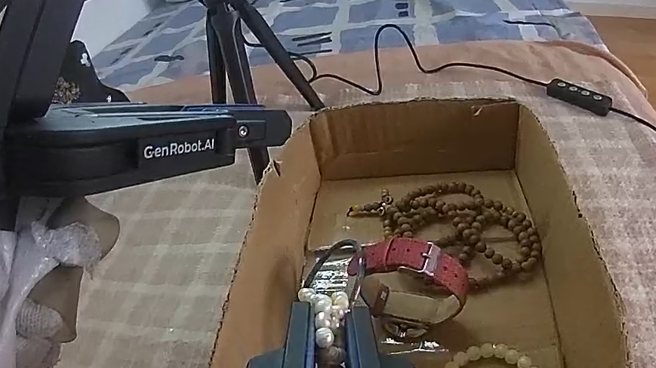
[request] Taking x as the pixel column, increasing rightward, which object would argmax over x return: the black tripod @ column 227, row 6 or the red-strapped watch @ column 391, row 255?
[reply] the red-strapped watch
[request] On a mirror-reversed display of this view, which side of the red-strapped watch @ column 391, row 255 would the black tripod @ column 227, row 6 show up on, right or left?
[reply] right
